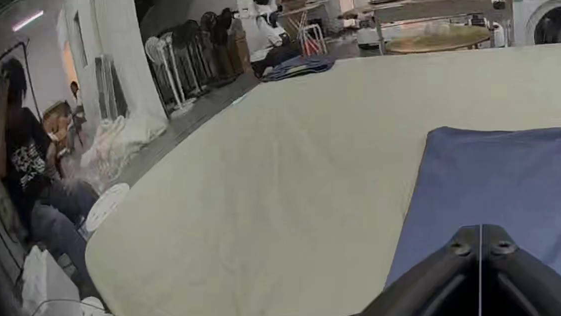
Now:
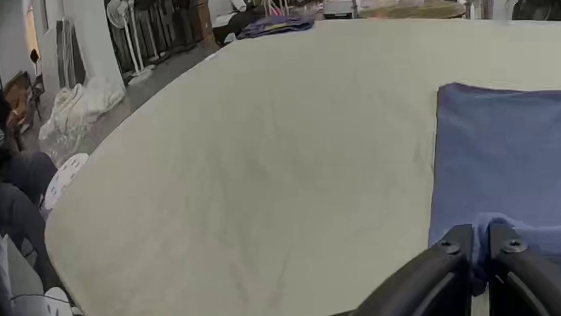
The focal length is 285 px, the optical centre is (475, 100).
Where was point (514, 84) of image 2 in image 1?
[508, 122]
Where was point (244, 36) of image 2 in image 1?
[268, 79]
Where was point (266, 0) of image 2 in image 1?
[301, 33]
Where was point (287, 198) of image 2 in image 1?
[284, 237]
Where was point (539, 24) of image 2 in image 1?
[547, 50]
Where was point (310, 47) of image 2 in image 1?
[320, 93]
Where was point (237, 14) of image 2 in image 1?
[273, 49]
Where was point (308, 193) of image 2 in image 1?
[301, 234]
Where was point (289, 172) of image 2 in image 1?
[289, 214]
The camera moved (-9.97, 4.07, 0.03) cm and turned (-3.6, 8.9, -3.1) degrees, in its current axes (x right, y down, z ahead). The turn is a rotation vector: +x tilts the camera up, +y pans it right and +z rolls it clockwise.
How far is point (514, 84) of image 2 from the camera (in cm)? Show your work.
In image 1: (508, 122)
Lens distortion: small
With the camera's turn undone = (508, 122) rotated by (3.6, -8.9, 3.1) degrees = (463, 104)
Shift in x = 463 - 514 = -51 px
Pixels from centre = 463 - 475 = -12 px
Depth = (focal length * move right - pixels from centre * move ahead) / shift = (285 * (-9.97) - (-12) * 0.03) / (-51) = (-2841.45 - (-0.36)) / (-51) = -2841.09 / (-51) = 55.7 cm
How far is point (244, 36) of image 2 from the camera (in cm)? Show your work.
In image 1: (268, 79)
Lens distortion: too large to triangulate
Depth by eye: about 75.5 cm
